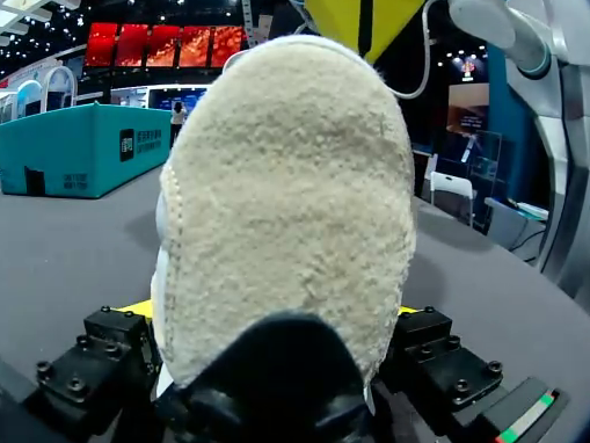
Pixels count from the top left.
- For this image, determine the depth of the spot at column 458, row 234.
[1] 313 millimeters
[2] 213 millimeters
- [1]
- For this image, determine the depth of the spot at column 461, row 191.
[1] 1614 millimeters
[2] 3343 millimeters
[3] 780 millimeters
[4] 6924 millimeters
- [1]
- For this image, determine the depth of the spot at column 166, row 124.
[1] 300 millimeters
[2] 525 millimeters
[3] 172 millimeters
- [2]
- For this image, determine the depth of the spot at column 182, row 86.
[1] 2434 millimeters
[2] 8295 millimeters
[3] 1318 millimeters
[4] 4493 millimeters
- [4]
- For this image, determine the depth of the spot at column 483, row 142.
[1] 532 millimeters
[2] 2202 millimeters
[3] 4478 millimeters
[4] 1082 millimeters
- [2]
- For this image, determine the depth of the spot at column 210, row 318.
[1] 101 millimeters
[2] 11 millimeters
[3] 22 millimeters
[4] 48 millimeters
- [4]
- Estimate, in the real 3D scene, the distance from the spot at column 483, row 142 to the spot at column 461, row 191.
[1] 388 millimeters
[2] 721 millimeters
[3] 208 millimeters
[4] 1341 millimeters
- [4]
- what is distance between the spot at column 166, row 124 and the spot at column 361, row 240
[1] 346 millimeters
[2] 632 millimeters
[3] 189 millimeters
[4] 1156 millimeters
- [2]
